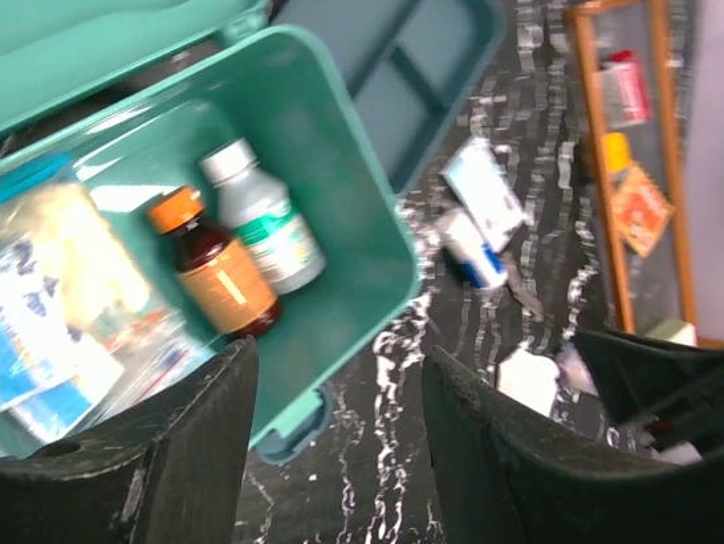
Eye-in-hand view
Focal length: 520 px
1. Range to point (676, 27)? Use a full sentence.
The camera sees point (676, 27) at a depth of 0.72 meters.
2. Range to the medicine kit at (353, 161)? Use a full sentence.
The camera sees the medicine kit at (353, 161) at a depth of 0.29 meters.
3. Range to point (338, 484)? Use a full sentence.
The camera sees point (338, 484) at a depth of 0.43 meters.
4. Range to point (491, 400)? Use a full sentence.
The camera sees point (491, 400) at a depth of 0.10 meters.
